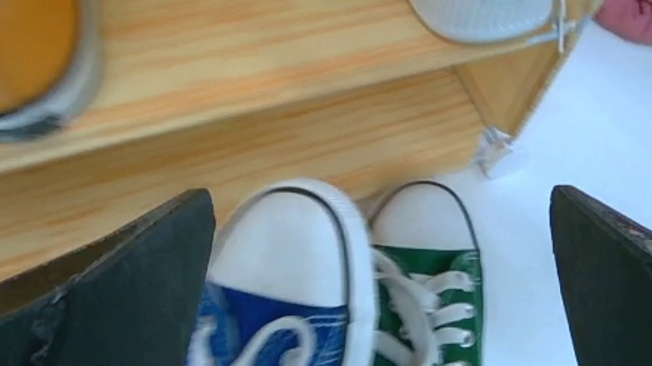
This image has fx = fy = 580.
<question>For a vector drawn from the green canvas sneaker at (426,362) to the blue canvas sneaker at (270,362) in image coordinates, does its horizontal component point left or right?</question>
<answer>Left</answer>
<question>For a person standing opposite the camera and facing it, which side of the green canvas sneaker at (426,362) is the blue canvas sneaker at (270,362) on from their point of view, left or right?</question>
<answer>Right</answer>
